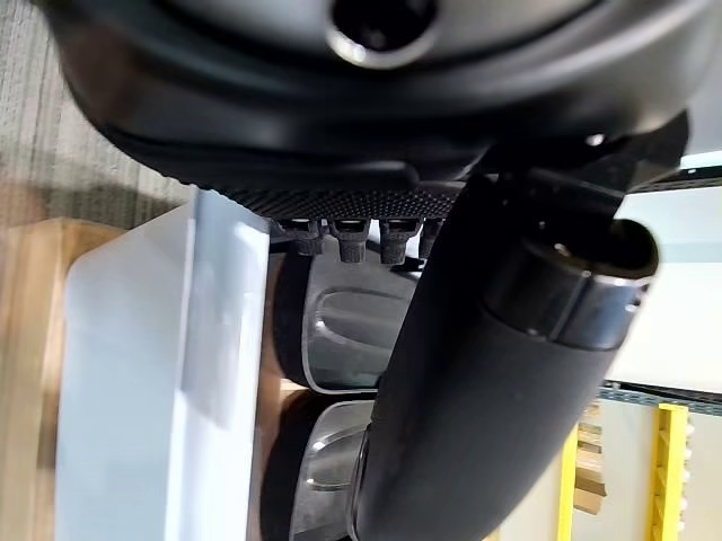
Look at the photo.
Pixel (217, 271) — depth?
14.9 centimetres.

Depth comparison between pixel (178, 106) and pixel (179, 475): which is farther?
Pixel (179, 475).

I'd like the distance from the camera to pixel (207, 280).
14.9 centimetres.

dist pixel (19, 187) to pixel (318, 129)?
61.2 centimetres.

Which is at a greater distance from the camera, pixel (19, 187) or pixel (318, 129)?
Pixel (19, 187).

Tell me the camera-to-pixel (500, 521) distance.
6.4 centimetres.

